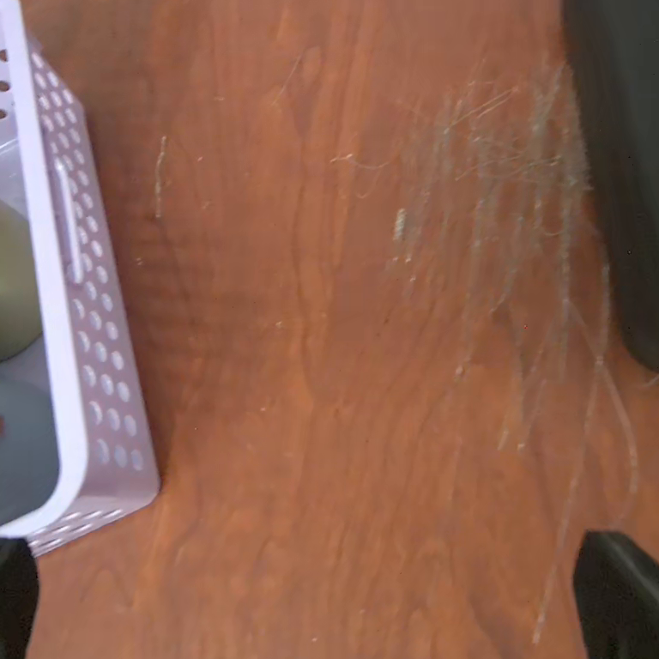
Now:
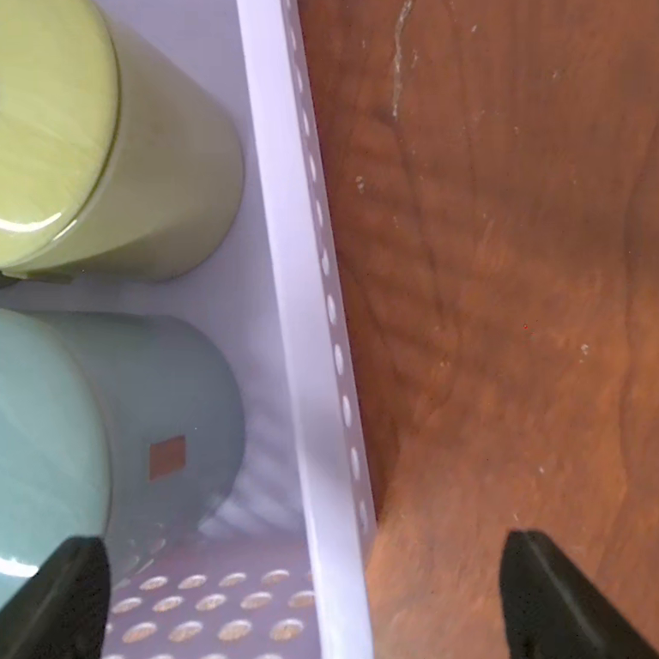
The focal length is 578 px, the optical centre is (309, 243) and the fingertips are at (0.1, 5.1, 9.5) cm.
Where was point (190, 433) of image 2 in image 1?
[8, 418]
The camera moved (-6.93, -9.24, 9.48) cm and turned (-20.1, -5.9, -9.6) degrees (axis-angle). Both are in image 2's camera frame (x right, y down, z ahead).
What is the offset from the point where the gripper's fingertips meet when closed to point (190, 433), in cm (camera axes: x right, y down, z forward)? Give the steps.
Match in image 1: (8, 418)
Lens distortion: small
Corrected for the turn = (8, 418) rotated by (20.1, 5.9, 9.6) degrees = (81, 164)
Parallax in y = 164 - 433 = -269 px
Pixels from centre = 164 - 243 = -79 px
Depth = (focal length × move down - pixels from centre × move ahead) / parallax = (578 × (-9.24) - (-79) × 9.48) / (-269) = (-5340.72 - (-748.92)) / (-269) = -4591.8 / (-269) = 17.1 cm
Right of the camera ≈ -3.5 cm
Down from the camera ≈ 5.3 cm
From the fingertips = (right, down, depth) - fingertips = (-3.5, 5.3, 17.1) - (0.1, 5.1, 9.5) = (-3.6, 0.2, 7.6) cm
Between the fingers? no
